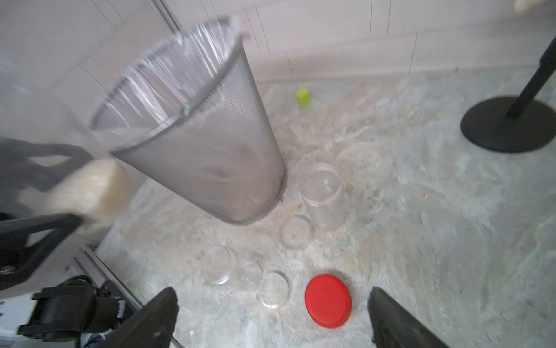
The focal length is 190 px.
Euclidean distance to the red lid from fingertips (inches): 9.8
